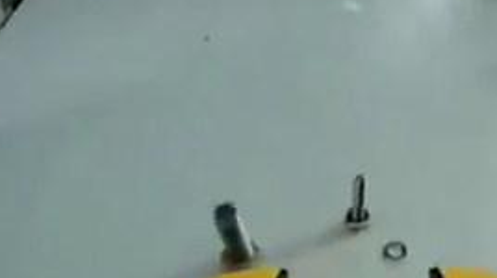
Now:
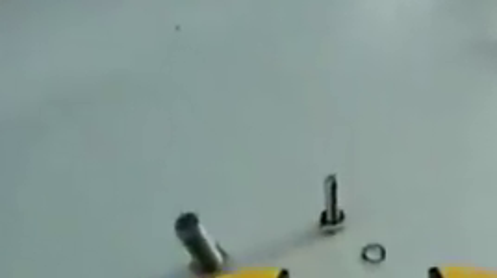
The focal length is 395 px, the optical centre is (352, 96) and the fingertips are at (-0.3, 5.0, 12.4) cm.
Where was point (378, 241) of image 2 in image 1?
[400, 239]
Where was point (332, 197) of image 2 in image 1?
[360, 196]
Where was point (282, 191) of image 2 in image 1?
[308, 191]
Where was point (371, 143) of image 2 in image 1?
[394, 150]
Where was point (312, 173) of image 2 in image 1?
[338, 174]
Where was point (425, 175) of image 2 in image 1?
[444, 181]
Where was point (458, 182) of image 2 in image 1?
[475, 189]
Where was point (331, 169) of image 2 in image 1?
[358, 170]
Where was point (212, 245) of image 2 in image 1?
[246, 237]
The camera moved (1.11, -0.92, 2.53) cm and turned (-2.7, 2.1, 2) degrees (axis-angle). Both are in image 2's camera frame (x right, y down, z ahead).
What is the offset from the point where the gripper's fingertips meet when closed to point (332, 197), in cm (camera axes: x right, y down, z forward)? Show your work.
In image 1: (360, 196)
Lens distortion: small
Without the rotation = (360, 196) rotated by (2.7, -2.1, -2) degrees = (349, 176)
Disparity in y = 176 - 197 = -21 px
Pixels from centre = 176 - 96 = 80 px
Depth = (focal length × move down - pixels from centre × move ahead) / disparity = (395 × (-0.92) - 80 × 2.53) / (-21) = (-363.4 - 202.4) / (-21) = -565.8 / (-21) = 26.9 cm
Right of the camera = (x - centre x) × depth / focal length = (332 - 352) × 26.9 / 395 = -1.4 cm
Down from the camera = (y - centre y) × depth / focal length = (197 - 96) × 26.9 / 395 = 6.9 cm
From the fingertips = (right, down, depth) - fingertips = (-1.4, 6.9, 26.9) - (-0.3, 5.0, 12.4) = (-1.1, 1.9, 14.5) cm
Would the fingertips close on that exact spot? no
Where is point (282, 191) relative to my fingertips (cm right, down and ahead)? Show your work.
In image 1: (308, 191)
Lens distortion: too large to triangulate
Depth by eye ≈ 32.8 cm
Right of the camera ≈ -6.0 cm
Down from the camera ≈ 8.1 cm
From the fingertips = (right, down, depth) - fingertips = (-6.0, 8.1, 32.8) - (-0.3, 5.0, 12.4) = (-5.7, 3.1, 20.4) cm
Would the fingertips close on that exact spot? no
